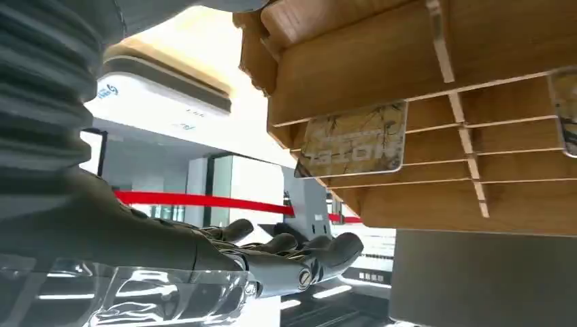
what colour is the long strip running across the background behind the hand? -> The strip is red.
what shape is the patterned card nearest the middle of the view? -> rectangle with rounded corners
If I'm looking through this camera, how far away is point (282, 76) in cm? -> 18.8
What distance is the box near (422, 61) from the camera at in cm? -> 13.5
Is point (348, 193) set back farther from the camera than the yellowish patterned card near (354, 139)? Reply YES or NO. -> YES
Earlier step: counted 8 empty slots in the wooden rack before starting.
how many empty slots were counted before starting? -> 8 empty slots
Using depth, how far is the box near (422, 61) from the yellowish patterned card near (354, 139) in cm? -> 4.7
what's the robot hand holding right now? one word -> Nothing
